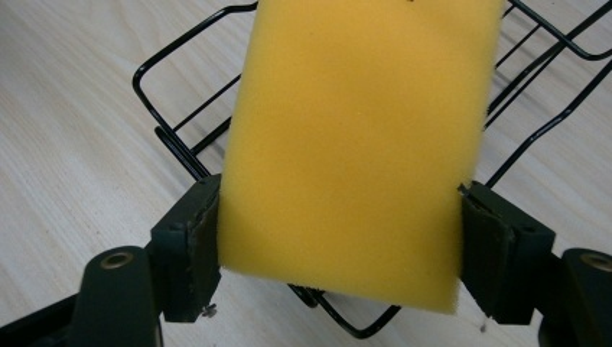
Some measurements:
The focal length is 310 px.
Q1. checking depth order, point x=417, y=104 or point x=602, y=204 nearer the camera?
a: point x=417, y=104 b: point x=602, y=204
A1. a

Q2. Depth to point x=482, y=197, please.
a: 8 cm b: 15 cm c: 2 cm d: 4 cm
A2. a

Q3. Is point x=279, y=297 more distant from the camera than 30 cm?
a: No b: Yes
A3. a

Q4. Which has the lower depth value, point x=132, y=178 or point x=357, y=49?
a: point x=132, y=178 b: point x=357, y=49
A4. b

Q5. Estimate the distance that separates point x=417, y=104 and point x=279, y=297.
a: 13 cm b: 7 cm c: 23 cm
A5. a

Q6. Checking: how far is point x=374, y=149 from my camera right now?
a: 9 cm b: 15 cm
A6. a

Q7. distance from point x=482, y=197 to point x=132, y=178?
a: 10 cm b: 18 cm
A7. b

